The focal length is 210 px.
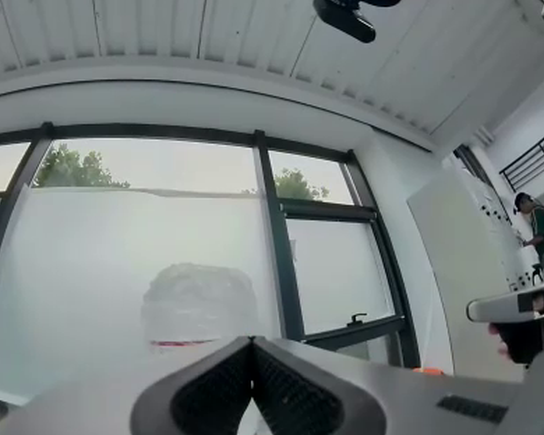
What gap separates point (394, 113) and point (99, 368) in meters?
2.99

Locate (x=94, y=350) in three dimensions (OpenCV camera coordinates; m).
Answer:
(-0.805, 0.609, 0.648)

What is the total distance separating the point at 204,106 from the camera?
135.8 cm

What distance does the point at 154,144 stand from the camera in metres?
1.34

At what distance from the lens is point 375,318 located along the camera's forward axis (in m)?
1.22

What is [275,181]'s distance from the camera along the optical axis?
59.73 inches

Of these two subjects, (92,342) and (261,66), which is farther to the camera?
(261,66)

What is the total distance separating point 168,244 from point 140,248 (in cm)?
15.1

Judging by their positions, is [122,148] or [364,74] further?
[364,74]

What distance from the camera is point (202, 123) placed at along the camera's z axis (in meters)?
1.46

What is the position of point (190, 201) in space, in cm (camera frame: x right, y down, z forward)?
(-48.7, -10.2, 119.8)

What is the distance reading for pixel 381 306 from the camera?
4.222ft

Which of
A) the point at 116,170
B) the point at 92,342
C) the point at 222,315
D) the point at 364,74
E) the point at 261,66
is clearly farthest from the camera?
the point at 364,74

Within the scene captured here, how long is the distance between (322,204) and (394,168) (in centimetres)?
69.8

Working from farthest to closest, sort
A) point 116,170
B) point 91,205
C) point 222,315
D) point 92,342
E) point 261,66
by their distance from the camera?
point 261,66
point 116,170
point 91,205
point 92,342
point 222,315

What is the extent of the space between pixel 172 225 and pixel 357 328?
1222 mm

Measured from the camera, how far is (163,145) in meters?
1.36

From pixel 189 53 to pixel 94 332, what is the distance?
1805 mm

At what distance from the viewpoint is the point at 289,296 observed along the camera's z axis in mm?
1033

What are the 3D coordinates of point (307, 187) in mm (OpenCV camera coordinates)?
(276, -233, 1627)

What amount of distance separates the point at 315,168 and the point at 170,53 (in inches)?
56.05

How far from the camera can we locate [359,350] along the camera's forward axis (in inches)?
46.20
